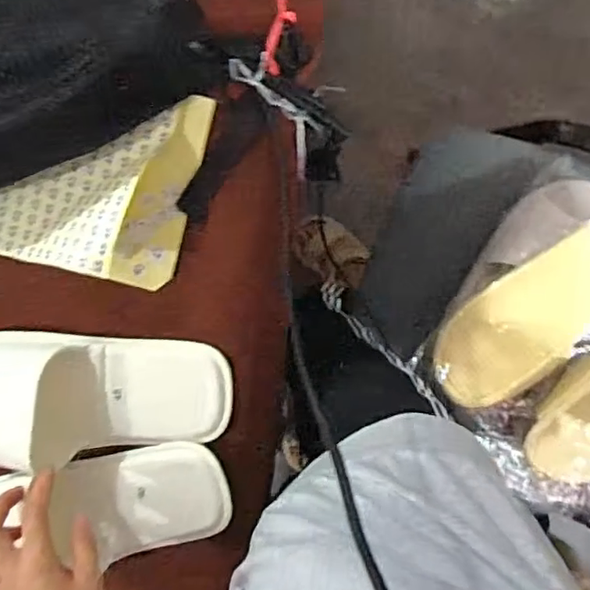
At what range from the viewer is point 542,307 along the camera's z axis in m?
0.685

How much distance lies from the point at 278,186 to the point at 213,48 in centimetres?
12.3

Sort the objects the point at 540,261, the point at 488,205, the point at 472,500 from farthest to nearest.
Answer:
1. the point at 488,205
2. the point at 540,261
3. the point at 472,500

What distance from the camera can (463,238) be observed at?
0.767 metres

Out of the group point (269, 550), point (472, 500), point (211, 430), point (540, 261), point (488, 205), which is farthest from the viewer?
point (488, 205)

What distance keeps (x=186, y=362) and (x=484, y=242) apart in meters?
0.416

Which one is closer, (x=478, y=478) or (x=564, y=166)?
(x=478, y=478)

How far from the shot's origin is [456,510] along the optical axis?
415 millimetres

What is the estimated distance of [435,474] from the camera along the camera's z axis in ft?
1.469

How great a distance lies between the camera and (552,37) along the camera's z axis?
124.0 centimetres

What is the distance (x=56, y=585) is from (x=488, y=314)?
508 millimetres

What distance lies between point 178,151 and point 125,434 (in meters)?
0.249

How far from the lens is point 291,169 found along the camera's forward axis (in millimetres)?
546

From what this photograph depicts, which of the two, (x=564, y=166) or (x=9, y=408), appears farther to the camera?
(x=564, y=166)

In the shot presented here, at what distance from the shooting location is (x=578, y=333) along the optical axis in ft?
2.245

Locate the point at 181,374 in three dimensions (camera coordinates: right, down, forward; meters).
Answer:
(-0.099, 0.069, 0.535)

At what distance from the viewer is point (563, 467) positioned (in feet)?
2.320

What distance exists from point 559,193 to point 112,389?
0.564 meters

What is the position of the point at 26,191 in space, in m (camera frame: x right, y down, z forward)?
(-0.236, -0.090, 0.537)

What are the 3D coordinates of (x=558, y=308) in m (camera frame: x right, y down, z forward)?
(0.284, 0.015, 0.682)

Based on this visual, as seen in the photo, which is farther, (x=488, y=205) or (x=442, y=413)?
(x=488, y=205)

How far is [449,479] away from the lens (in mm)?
444

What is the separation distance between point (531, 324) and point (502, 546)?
351mm
